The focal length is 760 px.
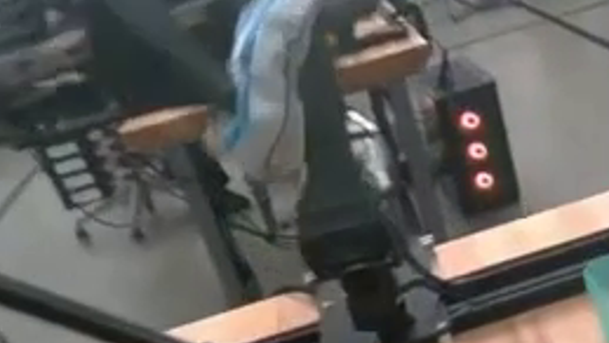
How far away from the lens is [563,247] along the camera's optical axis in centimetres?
76.7

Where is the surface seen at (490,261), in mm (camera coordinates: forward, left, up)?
(825, -208, -101)

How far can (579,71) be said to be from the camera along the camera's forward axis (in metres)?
4.187

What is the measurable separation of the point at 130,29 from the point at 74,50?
31 millimetres

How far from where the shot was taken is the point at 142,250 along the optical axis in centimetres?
337.7

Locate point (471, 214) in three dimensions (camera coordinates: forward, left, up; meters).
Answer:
(2.975, -0.669, -0.171)

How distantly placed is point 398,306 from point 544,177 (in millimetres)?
2511

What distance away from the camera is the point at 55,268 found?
3495 millimetres

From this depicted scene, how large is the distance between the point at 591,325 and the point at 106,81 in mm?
493

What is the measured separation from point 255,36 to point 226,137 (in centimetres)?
4.2

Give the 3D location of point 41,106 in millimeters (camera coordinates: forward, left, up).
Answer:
(367, 111, 27)

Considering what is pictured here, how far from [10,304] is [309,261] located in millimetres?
262

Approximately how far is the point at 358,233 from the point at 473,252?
232 millimetres

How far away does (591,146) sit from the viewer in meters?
3.185

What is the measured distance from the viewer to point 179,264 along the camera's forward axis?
3117 mm

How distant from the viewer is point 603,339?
24.91 inches

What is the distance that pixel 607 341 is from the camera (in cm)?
61.3

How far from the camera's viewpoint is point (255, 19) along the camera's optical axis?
318 millimetres
